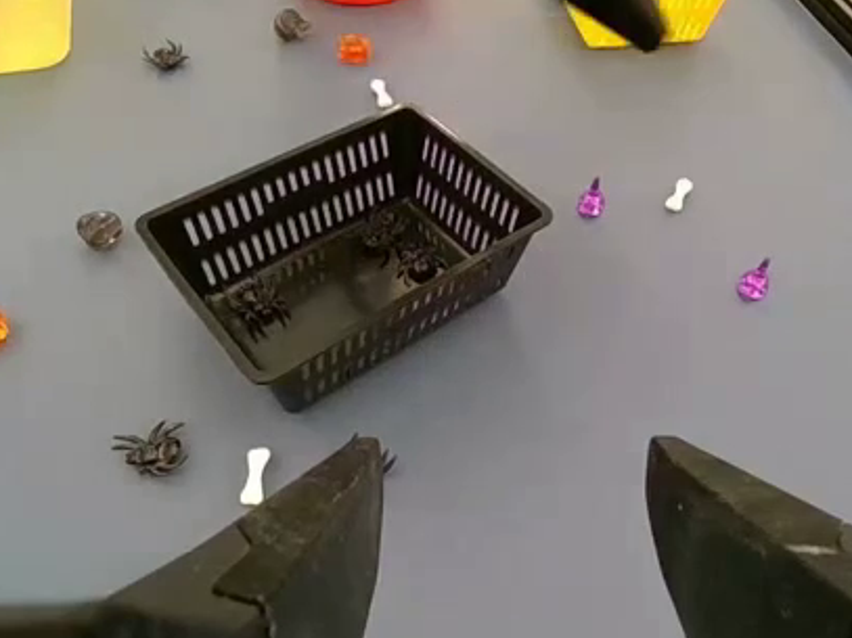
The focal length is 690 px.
Suppose the lens faces north horizontally: is the black spider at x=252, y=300 more to the west or east of the image centre?
Answer:
west
If a curtain were drawn across the photo starting from the left edge, would the white bone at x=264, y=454 be hidden before the centre is?
Answer:
yes
